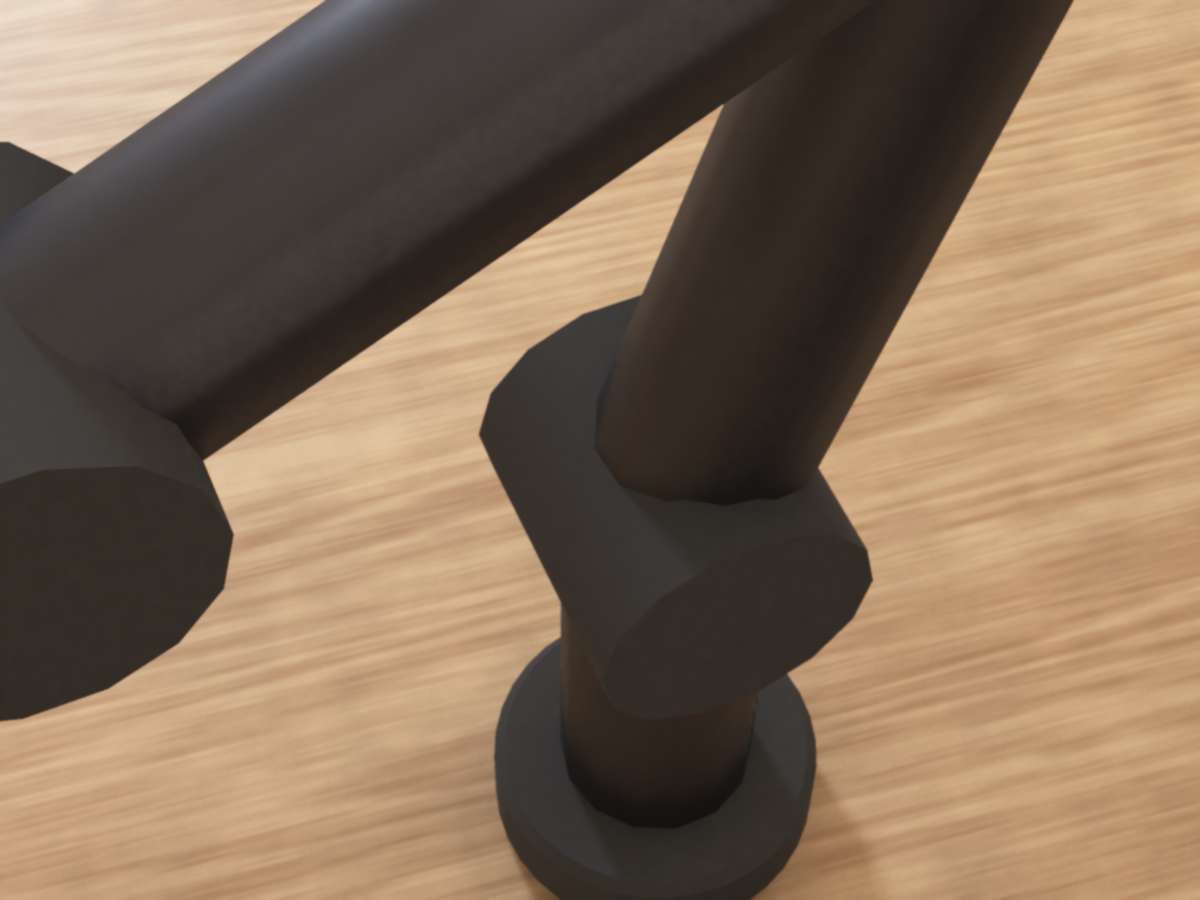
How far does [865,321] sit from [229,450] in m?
0.430

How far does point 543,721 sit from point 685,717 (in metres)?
0.109

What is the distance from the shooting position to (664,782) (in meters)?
0.848

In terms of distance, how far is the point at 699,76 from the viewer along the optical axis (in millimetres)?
530

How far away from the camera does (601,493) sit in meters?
0.724

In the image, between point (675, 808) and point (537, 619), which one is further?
point (537, 619)

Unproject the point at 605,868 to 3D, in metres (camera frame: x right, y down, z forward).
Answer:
(0.002, 0.154, 0.868)

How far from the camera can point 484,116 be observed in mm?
518

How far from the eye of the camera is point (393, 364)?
104.5 centimetres

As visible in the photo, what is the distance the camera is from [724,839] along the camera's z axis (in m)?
0.875

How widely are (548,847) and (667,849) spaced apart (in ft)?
0.145

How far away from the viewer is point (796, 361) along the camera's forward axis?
665 millimetres

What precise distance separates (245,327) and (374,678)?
0.447 m

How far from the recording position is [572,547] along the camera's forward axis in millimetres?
730

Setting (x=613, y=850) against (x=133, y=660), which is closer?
(x=133, y=660)

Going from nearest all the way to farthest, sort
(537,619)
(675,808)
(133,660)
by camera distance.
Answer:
1. (133,660)
2. (675,808)
3. (537,619)

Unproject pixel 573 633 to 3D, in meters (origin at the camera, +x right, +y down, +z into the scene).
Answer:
(-0.009, 0.062, 0.799)

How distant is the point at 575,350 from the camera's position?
0.748 metres

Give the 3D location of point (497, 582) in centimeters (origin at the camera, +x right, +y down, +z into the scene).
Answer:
(-4.3, 5.5, 98.0)

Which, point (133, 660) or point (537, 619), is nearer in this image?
point (133, 660)

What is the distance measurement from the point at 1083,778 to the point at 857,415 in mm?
193

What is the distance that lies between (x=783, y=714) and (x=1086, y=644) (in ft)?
0.473

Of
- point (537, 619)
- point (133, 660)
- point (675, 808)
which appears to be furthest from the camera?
point (537, 619)
